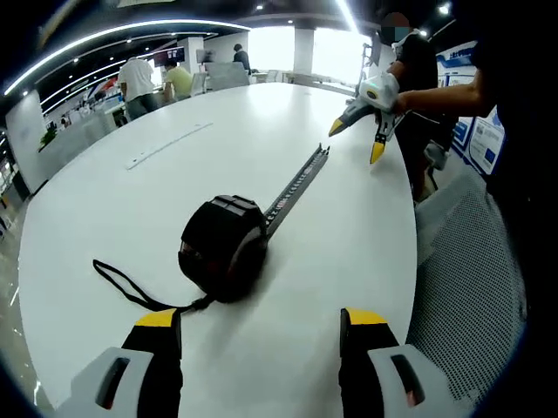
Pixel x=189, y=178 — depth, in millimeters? About 310 mm from the camera.
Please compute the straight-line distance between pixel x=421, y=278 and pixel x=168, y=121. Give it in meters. I get 0.883 m.
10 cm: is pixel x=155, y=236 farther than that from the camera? yes
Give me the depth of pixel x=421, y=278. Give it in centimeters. 19.1 cm from the camera.
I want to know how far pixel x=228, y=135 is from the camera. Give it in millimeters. About 441 mm from the camera.
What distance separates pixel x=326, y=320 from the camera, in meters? Approximately 0.159 m.
